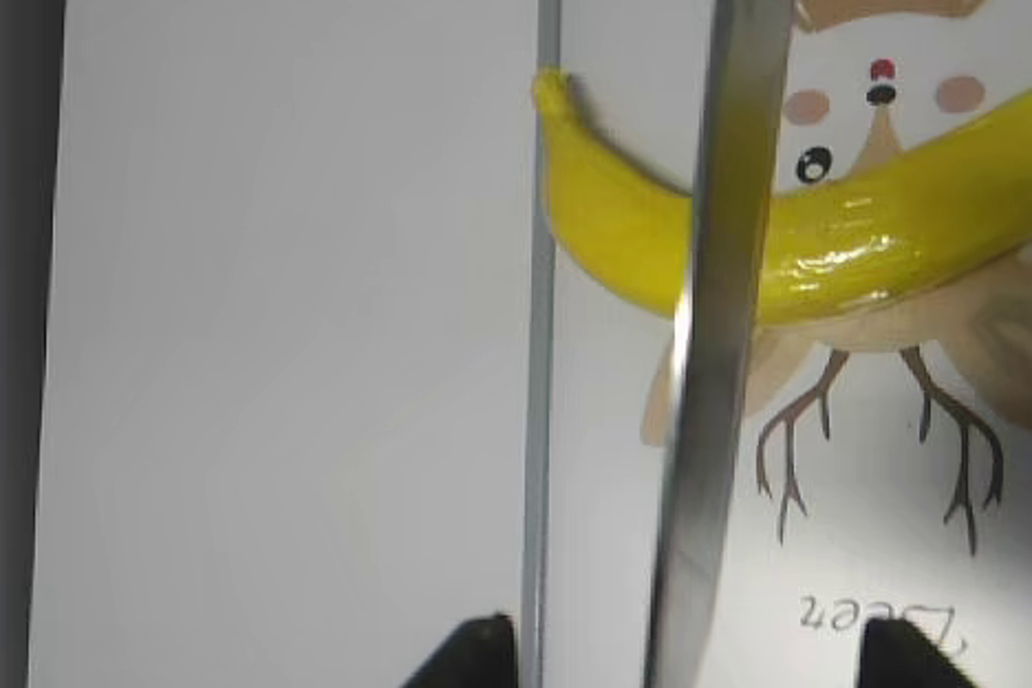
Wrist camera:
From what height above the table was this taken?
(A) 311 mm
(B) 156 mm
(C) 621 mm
A

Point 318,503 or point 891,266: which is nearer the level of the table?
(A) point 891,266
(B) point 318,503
B

